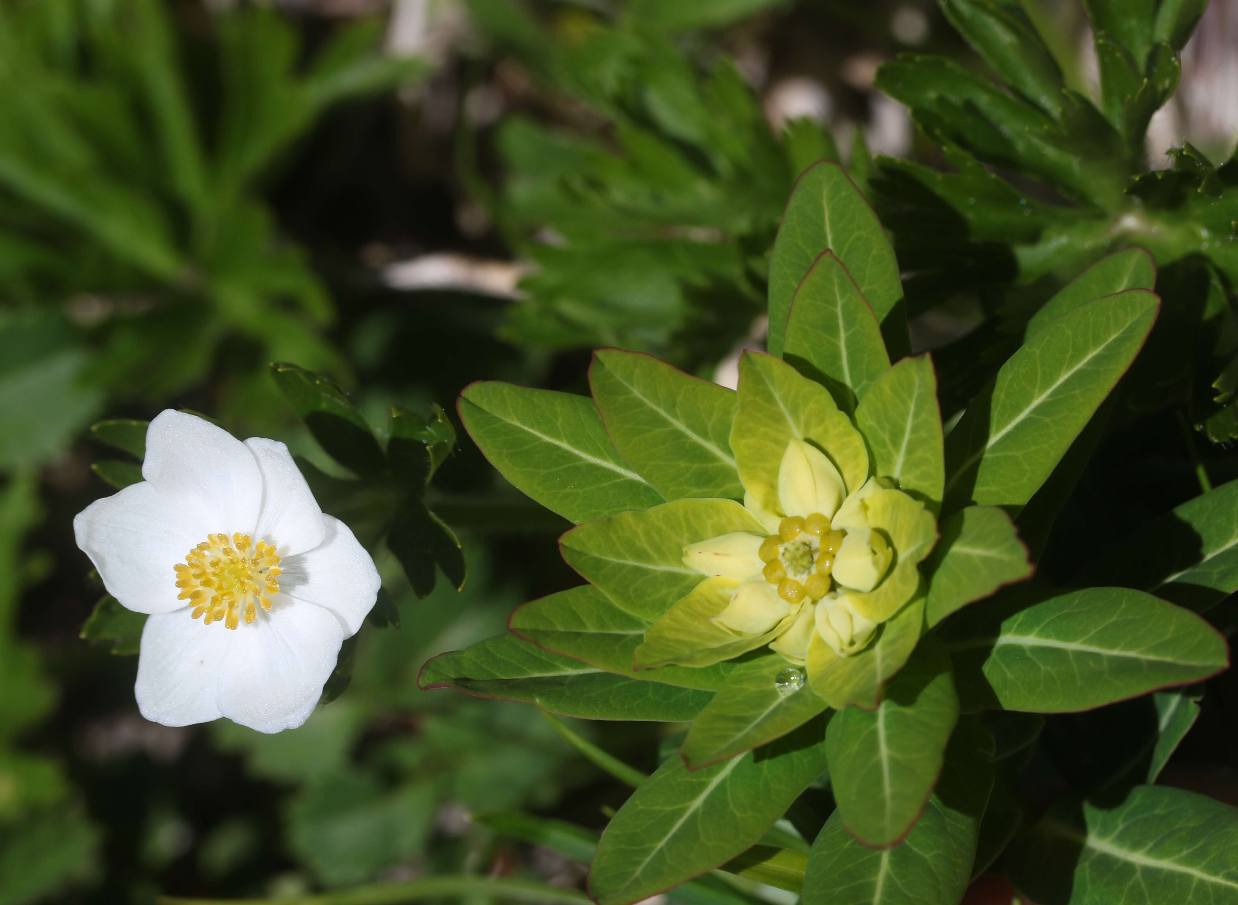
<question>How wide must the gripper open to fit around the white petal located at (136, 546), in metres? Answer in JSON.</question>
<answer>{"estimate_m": 0.016}</answer>
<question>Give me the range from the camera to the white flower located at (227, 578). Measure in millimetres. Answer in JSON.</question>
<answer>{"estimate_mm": 177}</answer>
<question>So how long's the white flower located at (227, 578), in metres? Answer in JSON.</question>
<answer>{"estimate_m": 0.043}</answer>
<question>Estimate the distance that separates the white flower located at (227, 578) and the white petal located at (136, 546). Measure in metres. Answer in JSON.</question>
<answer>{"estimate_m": 0.012}</answer>
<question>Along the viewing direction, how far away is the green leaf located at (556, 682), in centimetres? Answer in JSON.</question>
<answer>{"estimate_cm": 16.3}</answer>
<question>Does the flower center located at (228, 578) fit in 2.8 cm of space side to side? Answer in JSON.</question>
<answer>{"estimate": true}</answer>
